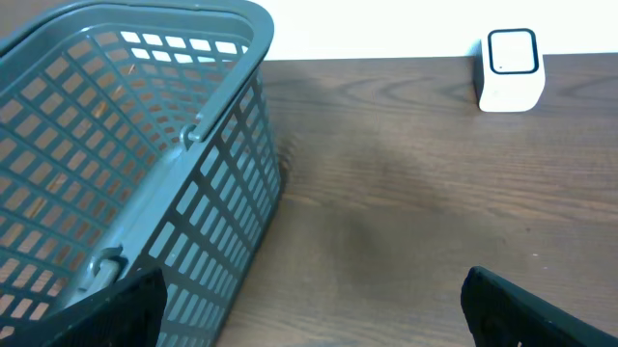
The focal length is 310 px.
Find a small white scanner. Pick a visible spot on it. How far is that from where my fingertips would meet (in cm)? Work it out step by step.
Where the fingertips would meet: pixel (308, 284), depth ≈ 9.5 cm
Small white scanner: pixel (509, 68), depth ≈ 49.2 cm
Ahead = object depth - fingertip depth = 49.2 - 9.5 = 39.7 cm
Right of the fingertips ≈ 31.4 cm
Down from the fingertips ≈ -20.0 cm
Distance = √(ahead² + right² + down²) = √(39.7² + 31.4² + (-20.0)²) = 54.4 cm
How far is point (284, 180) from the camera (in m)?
0.523
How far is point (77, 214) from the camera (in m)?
0.432
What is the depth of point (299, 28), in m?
0.624
